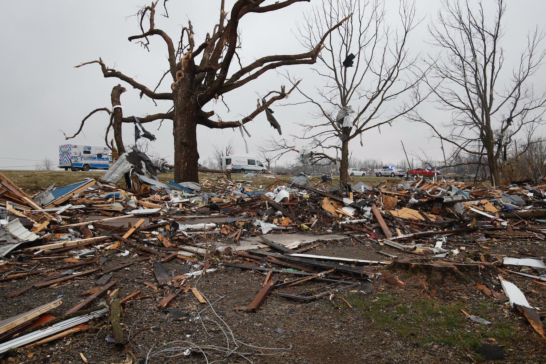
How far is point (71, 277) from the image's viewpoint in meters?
4.42

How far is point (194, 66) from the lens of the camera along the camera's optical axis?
11984 mm

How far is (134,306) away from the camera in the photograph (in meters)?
3.57

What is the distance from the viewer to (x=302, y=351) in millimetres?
2824

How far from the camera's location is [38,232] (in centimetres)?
621

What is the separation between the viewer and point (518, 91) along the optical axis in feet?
60.4

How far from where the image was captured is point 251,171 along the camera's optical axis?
33469mm

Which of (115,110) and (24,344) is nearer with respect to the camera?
(24,344)

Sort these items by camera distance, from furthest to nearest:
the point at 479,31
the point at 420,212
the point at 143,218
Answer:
the point at 479,31
the point at 420,212
the point at 143,218

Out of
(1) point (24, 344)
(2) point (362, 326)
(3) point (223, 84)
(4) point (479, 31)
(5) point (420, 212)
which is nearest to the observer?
(1) point (24, 344)

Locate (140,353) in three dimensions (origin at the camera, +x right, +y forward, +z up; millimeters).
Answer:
(-1145, 2695, -1480)

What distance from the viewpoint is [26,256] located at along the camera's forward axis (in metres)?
5.22

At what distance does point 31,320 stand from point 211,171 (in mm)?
12567

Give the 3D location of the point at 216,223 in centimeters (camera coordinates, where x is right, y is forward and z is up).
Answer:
(-142, 789, -105)

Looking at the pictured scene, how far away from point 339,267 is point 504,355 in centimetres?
238

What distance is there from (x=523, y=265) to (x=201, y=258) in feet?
16.8

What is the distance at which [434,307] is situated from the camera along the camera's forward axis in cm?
353

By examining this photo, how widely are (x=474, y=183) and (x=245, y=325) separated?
19257 millimetres

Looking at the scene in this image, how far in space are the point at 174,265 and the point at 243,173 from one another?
91.4ft

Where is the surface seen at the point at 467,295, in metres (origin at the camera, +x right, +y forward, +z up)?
(2.36, 3.78, -1.37)

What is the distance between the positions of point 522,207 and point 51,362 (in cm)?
1215

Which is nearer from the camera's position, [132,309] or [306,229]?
[132,309]

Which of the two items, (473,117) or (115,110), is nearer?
(115,110)
